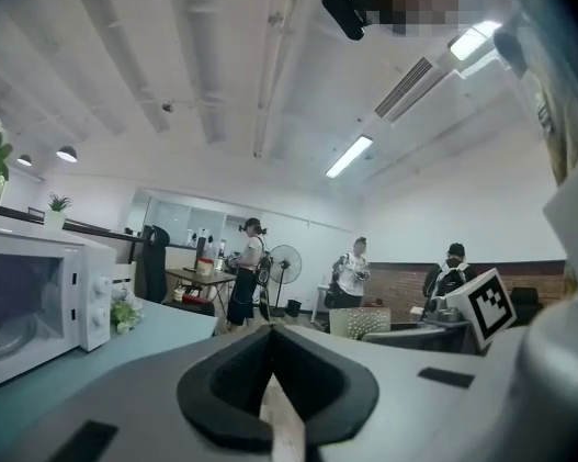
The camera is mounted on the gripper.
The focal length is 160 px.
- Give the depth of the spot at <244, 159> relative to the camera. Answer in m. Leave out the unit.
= 3.52
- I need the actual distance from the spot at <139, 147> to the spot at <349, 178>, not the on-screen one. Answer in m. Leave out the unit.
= 5.15
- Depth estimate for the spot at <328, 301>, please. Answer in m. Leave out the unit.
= 2.33
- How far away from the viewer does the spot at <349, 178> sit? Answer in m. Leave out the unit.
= 3.82
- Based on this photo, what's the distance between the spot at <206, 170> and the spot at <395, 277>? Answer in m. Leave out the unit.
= 4.53
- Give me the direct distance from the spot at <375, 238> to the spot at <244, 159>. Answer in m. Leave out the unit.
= 3.45
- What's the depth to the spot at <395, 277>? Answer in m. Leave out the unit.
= 2.95
